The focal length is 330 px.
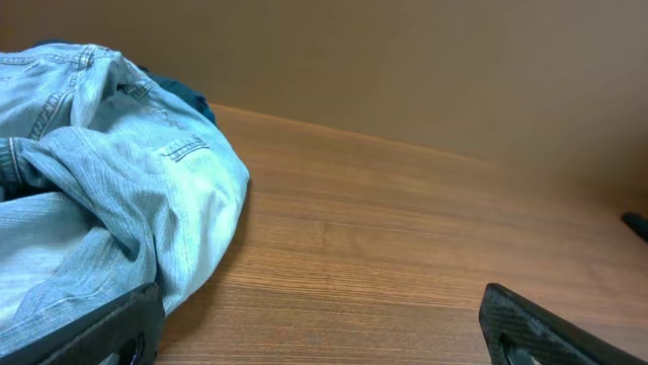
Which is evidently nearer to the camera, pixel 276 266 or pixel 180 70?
pixel 276 266

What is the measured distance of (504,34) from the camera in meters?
0.541

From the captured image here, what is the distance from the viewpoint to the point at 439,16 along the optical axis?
518 millimetres

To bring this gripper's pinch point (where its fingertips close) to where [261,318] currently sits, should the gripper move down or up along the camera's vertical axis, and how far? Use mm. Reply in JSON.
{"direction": "down", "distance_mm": 75}

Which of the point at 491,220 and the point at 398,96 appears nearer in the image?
the point at 491,220

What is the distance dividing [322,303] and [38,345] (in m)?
0.246

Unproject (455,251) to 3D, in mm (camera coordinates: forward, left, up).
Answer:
(401, -159, -84)

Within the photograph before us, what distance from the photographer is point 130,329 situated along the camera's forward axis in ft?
0.261

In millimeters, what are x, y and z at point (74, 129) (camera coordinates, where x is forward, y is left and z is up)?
(271, 209, 45)

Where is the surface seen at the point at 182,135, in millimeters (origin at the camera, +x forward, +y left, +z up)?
(363, 158, 53)

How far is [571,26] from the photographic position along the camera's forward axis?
0.539 m

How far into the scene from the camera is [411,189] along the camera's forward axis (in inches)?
19.82

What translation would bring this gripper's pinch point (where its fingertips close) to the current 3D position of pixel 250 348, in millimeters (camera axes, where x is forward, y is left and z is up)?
(145, 54, -87)

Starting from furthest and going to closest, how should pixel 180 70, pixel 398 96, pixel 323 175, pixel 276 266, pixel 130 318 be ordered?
1. pixel 398 96
2. pixel 180 70
3. pixel 323 175
4. pixel 276 266
5. pixel 130 318

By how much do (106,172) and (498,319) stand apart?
0.842ft

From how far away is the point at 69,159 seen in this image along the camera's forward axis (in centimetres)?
23.0

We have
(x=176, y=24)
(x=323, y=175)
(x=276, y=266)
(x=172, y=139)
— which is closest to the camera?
(x=276, y=266)

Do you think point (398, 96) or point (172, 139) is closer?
point (172, 139)

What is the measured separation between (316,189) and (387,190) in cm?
11.2

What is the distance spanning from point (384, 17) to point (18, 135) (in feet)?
1.570

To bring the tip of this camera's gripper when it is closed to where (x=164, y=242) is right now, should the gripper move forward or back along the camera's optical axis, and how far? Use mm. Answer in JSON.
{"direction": "forward", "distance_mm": 144}

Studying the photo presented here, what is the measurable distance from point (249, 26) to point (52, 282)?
0.442 metres

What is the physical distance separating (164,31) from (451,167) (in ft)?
1.756

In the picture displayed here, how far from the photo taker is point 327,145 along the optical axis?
55.3cm

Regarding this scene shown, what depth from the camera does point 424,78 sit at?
1.893ft

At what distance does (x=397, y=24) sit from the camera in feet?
1.714

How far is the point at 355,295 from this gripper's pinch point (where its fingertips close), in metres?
0.225
